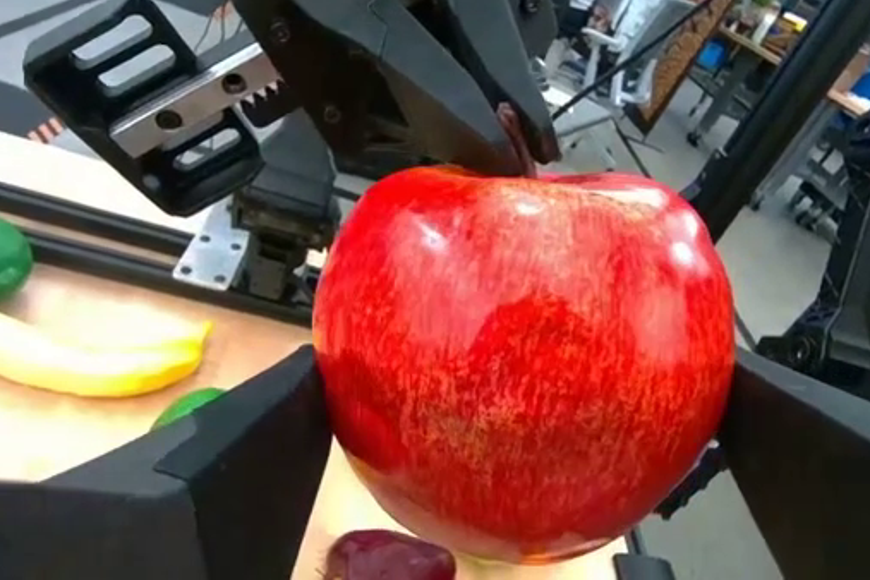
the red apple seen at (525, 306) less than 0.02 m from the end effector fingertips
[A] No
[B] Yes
[A] No
